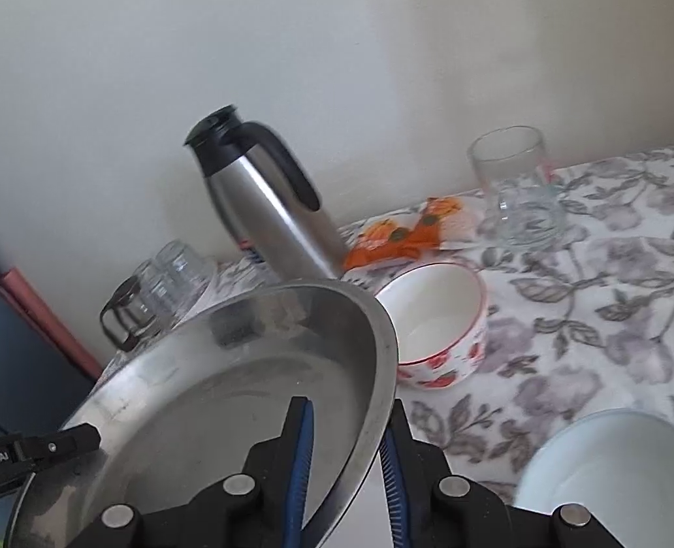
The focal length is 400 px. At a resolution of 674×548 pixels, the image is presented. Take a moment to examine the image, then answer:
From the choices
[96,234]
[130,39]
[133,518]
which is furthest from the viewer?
[96,234]

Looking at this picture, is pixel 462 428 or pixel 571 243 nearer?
pixel 462 428

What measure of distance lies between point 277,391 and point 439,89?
481mm

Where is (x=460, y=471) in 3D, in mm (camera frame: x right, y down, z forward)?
(91, 144, 259)

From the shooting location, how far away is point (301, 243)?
20.33 inches

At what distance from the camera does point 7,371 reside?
1119 mm

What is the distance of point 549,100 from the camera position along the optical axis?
45.6 centimetres

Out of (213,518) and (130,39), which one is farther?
(130,39)

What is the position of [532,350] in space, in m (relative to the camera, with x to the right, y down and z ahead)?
(0.165, 0.062, 0.305)

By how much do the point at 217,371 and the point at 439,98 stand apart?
474 mm

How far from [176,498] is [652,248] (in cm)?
42.4

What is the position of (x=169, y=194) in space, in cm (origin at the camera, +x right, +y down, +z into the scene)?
(-35.0, -17.0, 78.0)

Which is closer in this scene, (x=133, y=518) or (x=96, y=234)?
(x=133, y=518)

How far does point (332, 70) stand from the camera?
52.9 cm

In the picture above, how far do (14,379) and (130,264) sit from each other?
2.696 feet

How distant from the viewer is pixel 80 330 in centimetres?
140.7

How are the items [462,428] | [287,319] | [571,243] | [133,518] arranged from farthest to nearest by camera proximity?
[571,243], [462,428], [287,319], [133,518]

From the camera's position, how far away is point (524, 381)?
28.9 centimetres

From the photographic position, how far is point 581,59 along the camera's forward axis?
40.1 cm

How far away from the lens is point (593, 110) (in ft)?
1.43

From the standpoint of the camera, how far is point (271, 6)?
1.577 feet

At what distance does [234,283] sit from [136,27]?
1.696 ft

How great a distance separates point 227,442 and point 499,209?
34.0cm
